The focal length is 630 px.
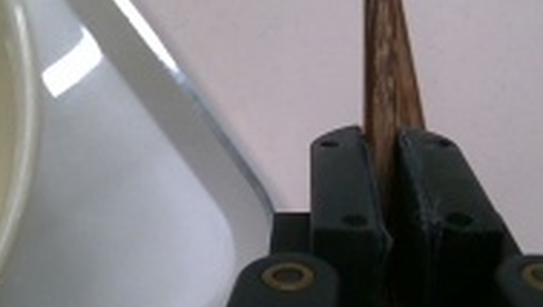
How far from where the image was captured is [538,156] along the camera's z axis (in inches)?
7.81

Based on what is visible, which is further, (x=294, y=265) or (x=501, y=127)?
(x=501, y=127)

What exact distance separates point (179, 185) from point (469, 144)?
0.091m

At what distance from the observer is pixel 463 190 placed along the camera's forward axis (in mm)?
84

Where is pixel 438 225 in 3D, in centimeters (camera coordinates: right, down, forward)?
(2.1, 0.9, 7.6)

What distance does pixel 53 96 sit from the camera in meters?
0.164

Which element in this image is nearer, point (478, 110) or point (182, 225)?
point (182, 225)

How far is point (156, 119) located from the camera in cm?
16.8

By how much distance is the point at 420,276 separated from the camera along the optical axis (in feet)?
0.257

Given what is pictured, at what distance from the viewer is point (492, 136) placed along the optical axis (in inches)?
7.67

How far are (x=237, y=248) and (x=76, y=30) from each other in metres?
0.071

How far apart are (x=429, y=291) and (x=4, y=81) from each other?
0.075 metres

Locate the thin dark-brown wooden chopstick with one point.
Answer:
[392, 73]

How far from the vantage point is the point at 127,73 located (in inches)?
6.61

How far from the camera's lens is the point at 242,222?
0.167 meters

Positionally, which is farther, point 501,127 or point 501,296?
point 501,127

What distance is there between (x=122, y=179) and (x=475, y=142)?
4.21 inches

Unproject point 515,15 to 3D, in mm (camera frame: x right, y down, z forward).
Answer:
(82, -46, 204)
